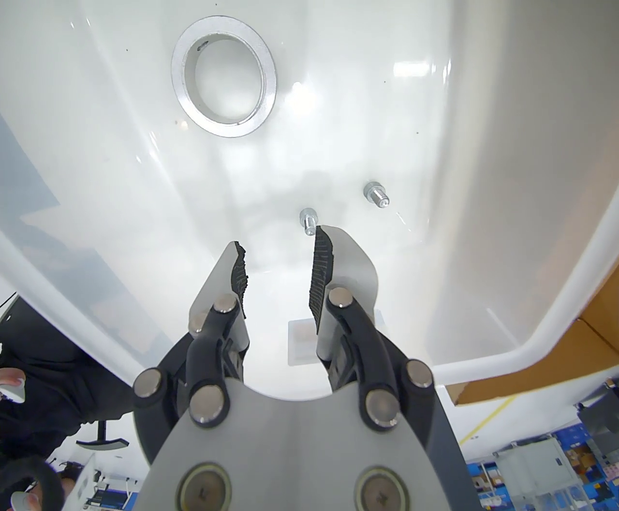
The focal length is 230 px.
Find the difference in distance from the camera, the point at (69, 142) versus the point at (504, 35). [metres]
Answer:
0.036 m
Where along the depth axis is the point at (59, 207), counting from the camera? [metres]
Answer:
0.160 m
What's the distance from my viewpoint to the point at (478, 330)? [metres]
Answer:
0.120 m
does the camera sit more than 0.4 m from the point at (210, 188)
Yes or no?
Answer:
no
Find the depth of the point at (125, 187). [metres]
Answer:
0.153 m
What distance is the point at (280, 158) from the camera at? [metres]
Answer:
0.141 m
